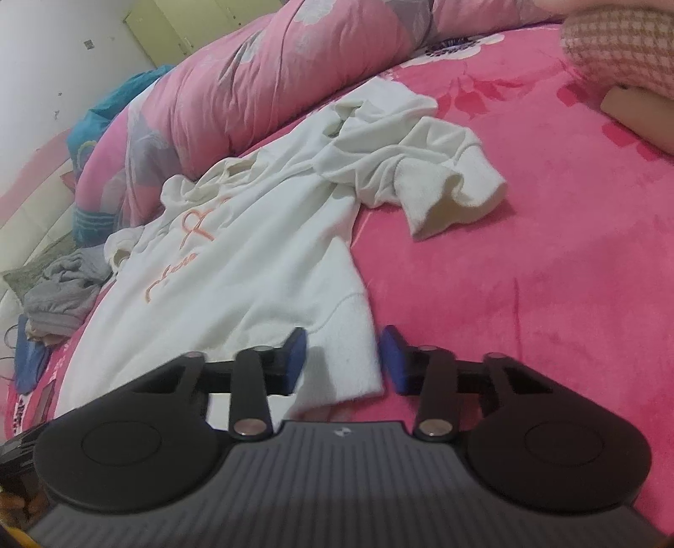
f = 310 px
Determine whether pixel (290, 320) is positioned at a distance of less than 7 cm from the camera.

no

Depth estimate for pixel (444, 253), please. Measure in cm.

about 18.3 cm

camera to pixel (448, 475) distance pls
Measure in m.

about 0.044 m

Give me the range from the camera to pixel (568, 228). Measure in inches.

about 5.8 in

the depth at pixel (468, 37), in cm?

about 51.0 cm

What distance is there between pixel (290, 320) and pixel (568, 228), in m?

about 0.169 m

